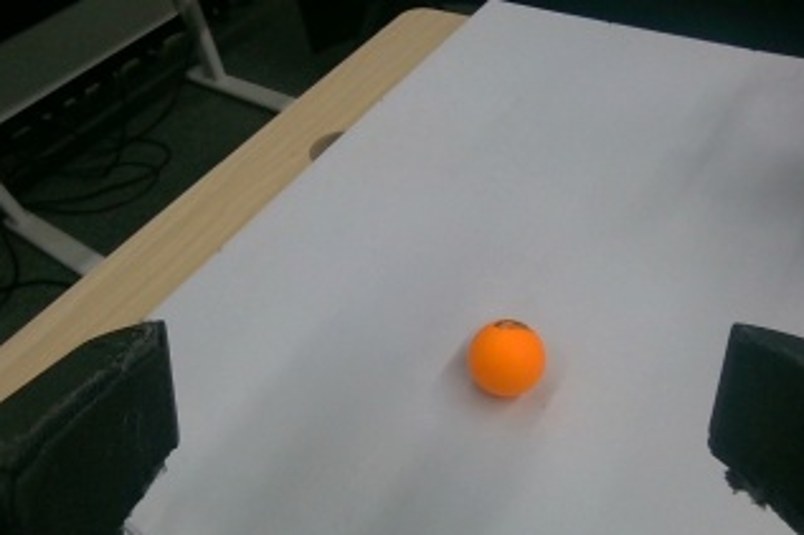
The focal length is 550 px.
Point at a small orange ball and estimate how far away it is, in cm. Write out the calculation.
Location: (505, 351)
Opposite edges: (467, 358), (544, 358)
Size in pixels = 544 - 467 = 77 px
Actual size ~ 3.9 cm
Distance from the camera = focal length * actual size / size in pixels = 550 * 3.9 / 77 = 27.9 cm
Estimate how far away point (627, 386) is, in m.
0.301
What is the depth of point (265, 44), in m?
1.977
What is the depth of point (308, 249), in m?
0.393
